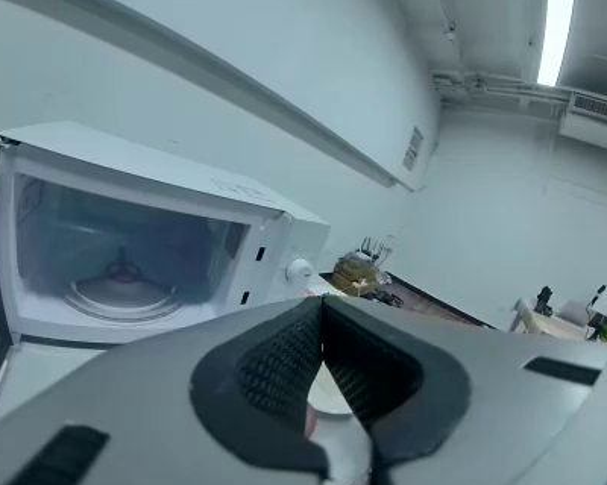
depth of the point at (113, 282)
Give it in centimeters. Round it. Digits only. 32
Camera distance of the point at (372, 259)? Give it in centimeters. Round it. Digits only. 282
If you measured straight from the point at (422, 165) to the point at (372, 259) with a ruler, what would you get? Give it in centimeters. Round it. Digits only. 163
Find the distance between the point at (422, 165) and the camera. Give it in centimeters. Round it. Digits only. 301
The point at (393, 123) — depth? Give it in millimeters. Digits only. 2095
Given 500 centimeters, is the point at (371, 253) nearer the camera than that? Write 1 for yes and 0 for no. 1
